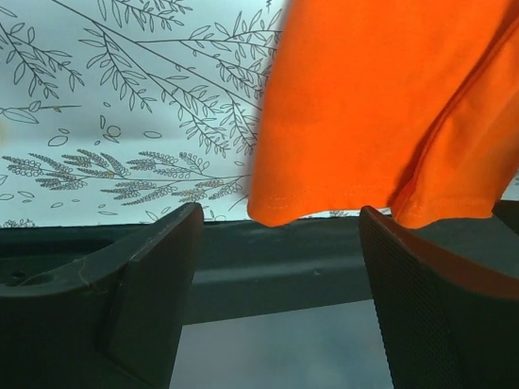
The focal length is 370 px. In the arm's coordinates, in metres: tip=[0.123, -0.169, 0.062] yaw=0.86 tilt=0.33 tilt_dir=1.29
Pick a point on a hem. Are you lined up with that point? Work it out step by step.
Hem: pixel (311, 206)
Spot straight below the gripper: (247, 135)
Error right in the image ≈ 0.033 m
Error up in the image ≈ -0.049 m
Image right, in the arm's axes = (cos(yaw), sin(yaw)) = (cos(0.86), sin(0.86)) = (0.652, 0.758)
Image up, in the arm's axes = (-sin(yaw), cos(yaw)) = (-0.758, 0.652)
Move = error right × image right + error up × image up = 0.033 × (0.652, 0.758) + (-0.049) × (-0.758, 0.652) = (0.059, -0.007) m
New position = tip + move = (0.123, -0.169) + (0.059, -0.007) = (0.182, -0.176) m
Length of the move = √(0.059² + (-0.007)²) = 0.059 m
Lined up (within 0.02 m)? 0.059 ≥ 0.02, so no
